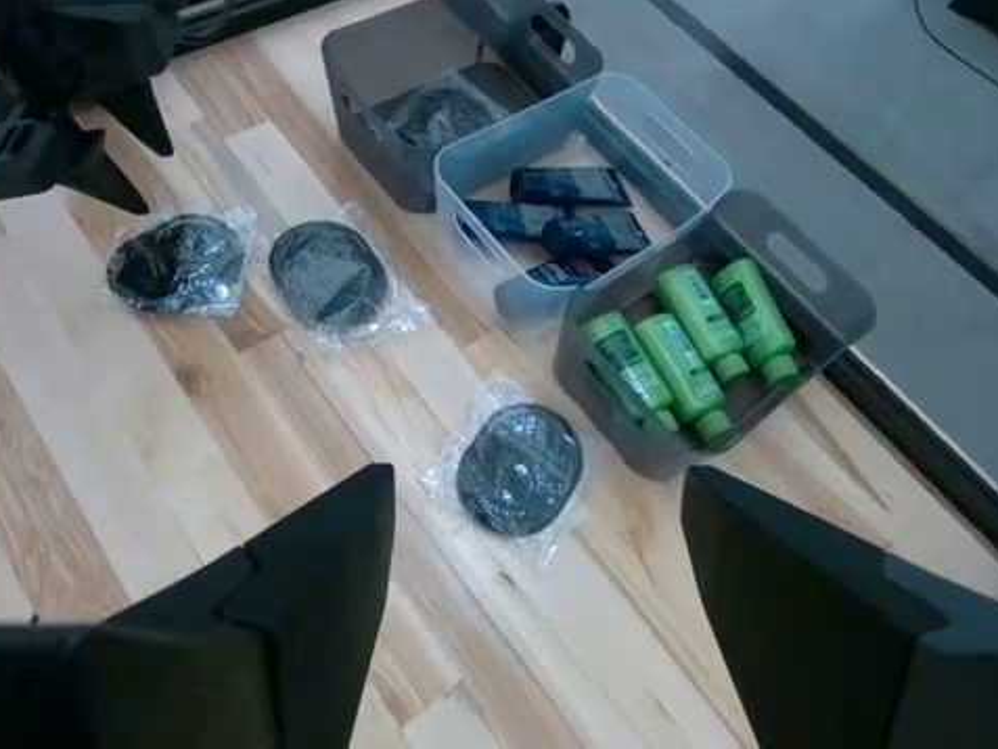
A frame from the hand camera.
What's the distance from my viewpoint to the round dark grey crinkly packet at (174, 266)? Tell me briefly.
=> It's 0.500 m away.
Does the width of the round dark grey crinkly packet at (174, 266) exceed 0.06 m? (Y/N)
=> Y
